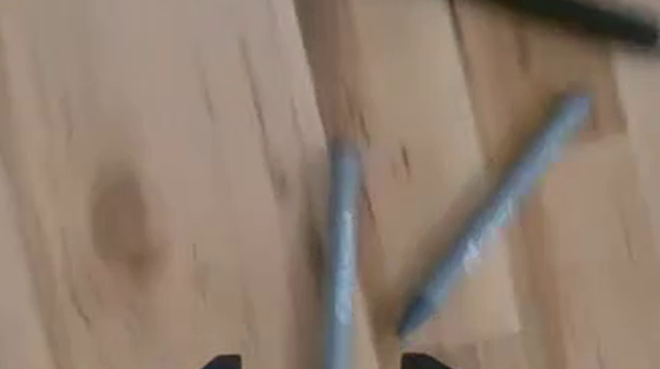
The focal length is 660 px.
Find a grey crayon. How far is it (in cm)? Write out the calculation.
Pixel: (571, 108)
Endpoints: (398, 332), (584, 94)
Size in the image = sqrt((584 - 398)^2 + (332 - 94)^2) = 302 px
Actual size ≈ 8.9 cm
Depth = focal length * actual size / size in the image = 660 * 8.9 / 302 = 19.5 cm
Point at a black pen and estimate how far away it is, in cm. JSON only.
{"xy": [531, 1], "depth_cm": 19.1}
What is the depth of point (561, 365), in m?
0.193
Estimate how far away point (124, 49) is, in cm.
19.7
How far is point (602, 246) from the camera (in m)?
0.194
